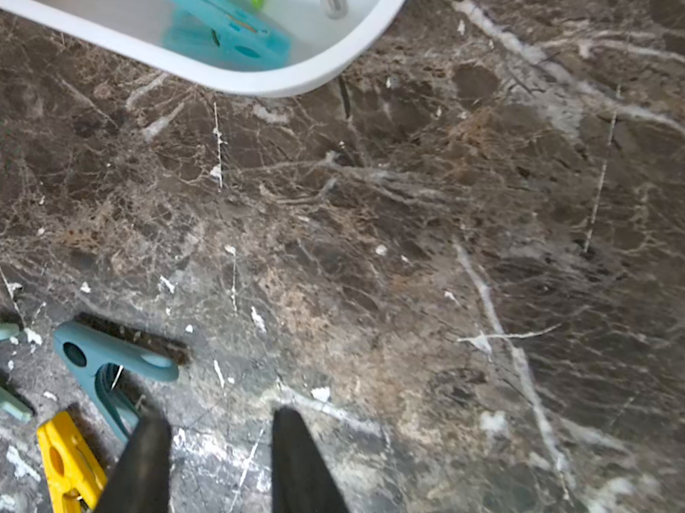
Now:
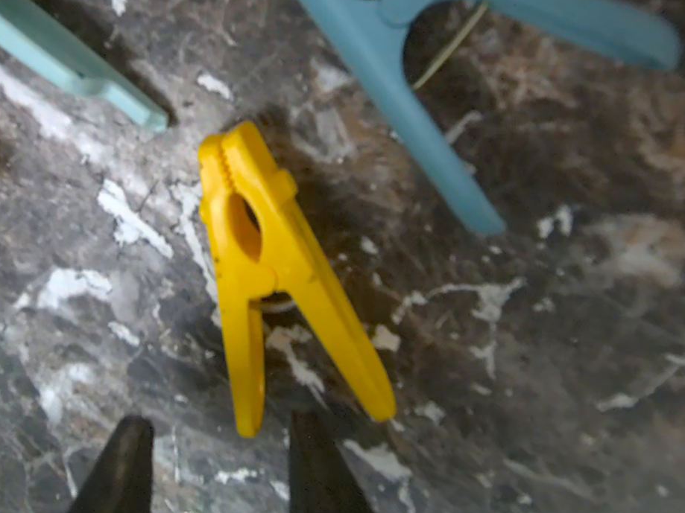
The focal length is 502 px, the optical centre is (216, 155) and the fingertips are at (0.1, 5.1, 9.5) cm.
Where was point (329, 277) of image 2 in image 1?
[98, 477]
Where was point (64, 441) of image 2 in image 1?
out of view
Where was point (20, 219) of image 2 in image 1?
out of view
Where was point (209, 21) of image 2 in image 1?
[46, 369]
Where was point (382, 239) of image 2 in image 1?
[121, 455]
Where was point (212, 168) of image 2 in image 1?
[42, 436]
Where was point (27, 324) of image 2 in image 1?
out of view
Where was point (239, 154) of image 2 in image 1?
[52, 428]
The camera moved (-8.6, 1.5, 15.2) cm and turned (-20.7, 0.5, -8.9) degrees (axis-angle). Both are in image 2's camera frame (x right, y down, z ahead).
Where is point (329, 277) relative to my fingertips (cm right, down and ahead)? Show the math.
Match in image 1: (98, 477)
Lens distortion: small
Corrected for the turn = (98, 477) rotated by (20.7, -0.5, 8.9) degrees = (80, 244)
Shift in x = 80 - 329 = -249 px
Pixels from centre = 80 - 216 = -136 px
Depth = (focal length * move right - pixels from centre * move ahead) / shift = (502 * (-8.6) - (-136) * 15.2) / (-249) = (-4317.2 - (-2067.2)) / (-249) = -2250 / (-249) = 9.0 cm
Right of the camera: about 2.0 cm
Down from the camera: about 2.0 cm
From the fingertips = (right, down, depth) - fingertips = (2.0, 2.0, 9.0) - (0.1, 5.1, 9.5) = (1.9, -3.1, -0.5) cm
Between the fingers? no
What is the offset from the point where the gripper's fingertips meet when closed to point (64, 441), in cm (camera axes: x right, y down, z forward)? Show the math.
Match in image 1: out of view, so can't triangulate
Depth by eye: about 12.4 cm
Right of the camera: about -3.8 cm
Down from the camera: about 6.6 cm
From the fingertips = (right, down, depth) - fingertips = (-3.8, 6.6, 12.4) - (0.1, 5.1, 9.5) = (-3.9, 1.5, 2.9) cm
Between the fingers? no
